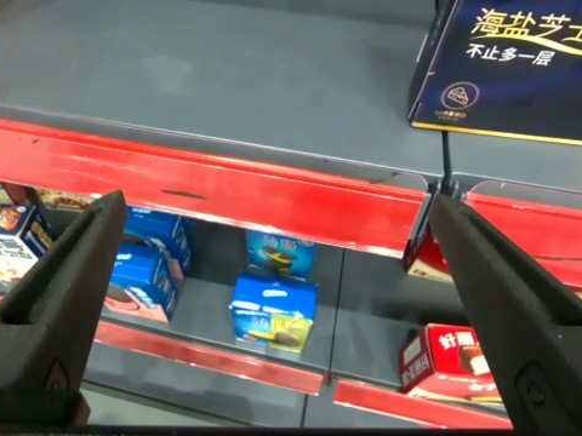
Query: Are the camera and point <251, 124> separated by more than 0.4 metres? Answer yes or no.
Result: no
Query: Looking at this photo, is point <352, 285> or point <355, 64> farther from where the picture was taken?
Result: It's point <352, 285>.
Query: From where the camera is, is point <561, 211> the more distant one compared to point <143, 82>? Answer yes or no.
Result: no
Query: In the actual world, point <577, 165> is how far from point <143, 82>? Answer in meters.
Result: Estimated: 0.243 metres.
Query: Compute the norm of the vector from point <355, 64> to point <251, 124>. Answer in meters.
Result: About 0.085 metres.
Query: Distance of point <341, 350> from the lens? Answer in meters.
Result: Roughly 0.566 metres from the viewpoint.
Query: What distance separates point <577, 165> from the camera? Answer in meters.
Result: Somewhere near 0.213 metres.
